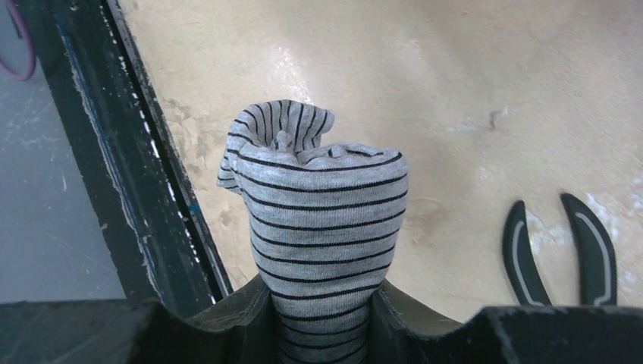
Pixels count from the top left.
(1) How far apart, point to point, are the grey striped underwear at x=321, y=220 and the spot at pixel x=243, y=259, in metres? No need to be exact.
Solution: 0.23 metres
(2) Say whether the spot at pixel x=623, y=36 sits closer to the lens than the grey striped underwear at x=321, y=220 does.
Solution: nope
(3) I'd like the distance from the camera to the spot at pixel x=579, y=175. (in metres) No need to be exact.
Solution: 0.20 metres
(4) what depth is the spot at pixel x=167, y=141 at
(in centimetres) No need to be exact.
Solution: 32 centimetres
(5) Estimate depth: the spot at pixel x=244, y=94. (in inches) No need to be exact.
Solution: 11 inches
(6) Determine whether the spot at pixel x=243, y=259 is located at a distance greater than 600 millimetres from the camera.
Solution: nope
